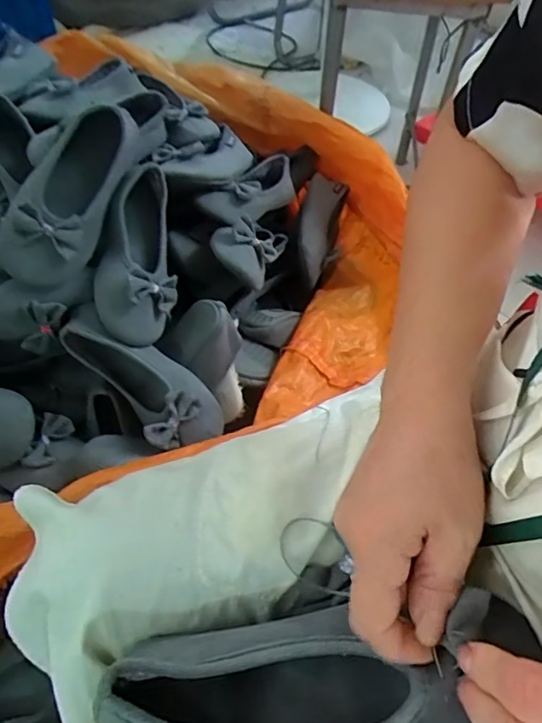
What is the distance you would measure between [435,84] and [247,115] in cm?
41.3

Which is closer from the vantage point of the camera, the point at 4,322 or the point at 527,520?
the point at 527,520

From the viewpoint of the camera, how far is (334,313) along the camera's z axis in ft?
2.680

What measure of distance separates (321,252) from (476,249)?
0.602 meters

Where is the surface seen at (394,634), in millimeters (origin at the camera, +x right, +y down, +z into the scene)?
(60, 132, 255)

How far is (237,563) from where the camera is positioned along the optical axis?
12.70 inches

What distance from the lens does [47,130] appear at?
2.390 feet

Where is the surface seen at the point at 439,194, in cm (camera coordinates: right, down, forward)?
(9.7, -9.6, 30.5)

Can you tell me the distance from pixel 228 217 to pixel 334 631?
627 millimetres

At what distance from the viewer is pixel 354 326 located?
0.816 metres

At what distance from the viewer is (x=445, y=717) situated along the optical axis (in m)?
0.252

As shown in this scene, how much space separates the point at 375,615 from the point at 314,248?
700mm

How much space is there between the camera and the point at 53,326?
2.123 ft

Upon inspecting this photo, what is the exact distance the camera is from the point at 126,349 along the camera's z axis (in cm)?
63.6

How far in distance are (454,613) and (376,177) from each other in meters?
0.760

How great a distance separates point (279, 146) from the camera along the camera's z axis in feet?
3.766

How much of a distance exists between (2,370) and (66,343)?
15.3 cm

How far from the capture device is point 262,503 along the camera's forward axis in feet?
1.119

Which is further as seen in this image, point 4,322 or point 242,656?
point 4,322

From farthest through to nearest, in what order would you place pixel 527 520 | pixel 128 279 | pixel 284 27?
pixel 284 27 → pixel 128 279 → pixel 527 520

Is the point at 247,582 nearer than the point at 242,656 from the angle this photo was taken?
No

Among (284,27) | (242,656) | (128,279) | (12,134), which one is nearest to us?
(242,656)

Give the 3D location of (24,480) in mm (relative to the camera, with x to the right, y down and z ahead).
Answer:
(-293, 141, 626)
